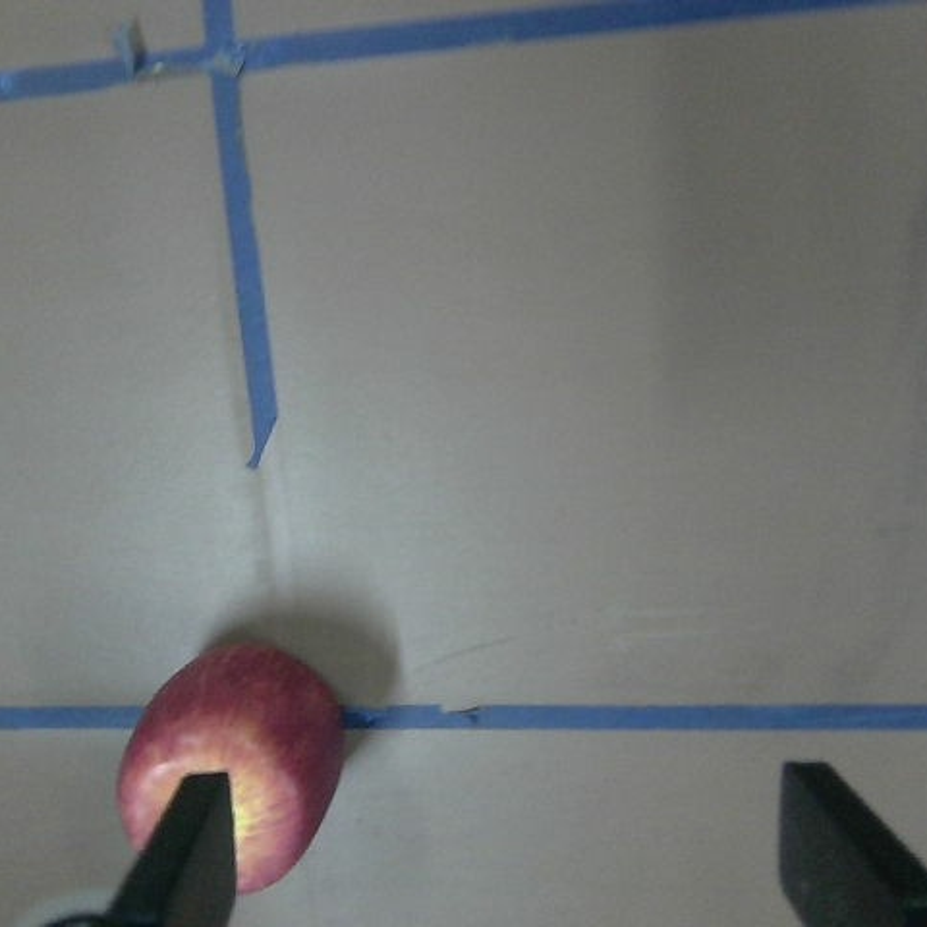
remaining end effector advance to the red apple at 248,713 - 13.1cm.
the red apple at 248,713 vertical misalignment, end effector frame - Down: 3.9cm.
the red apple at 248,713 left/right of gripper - Left.
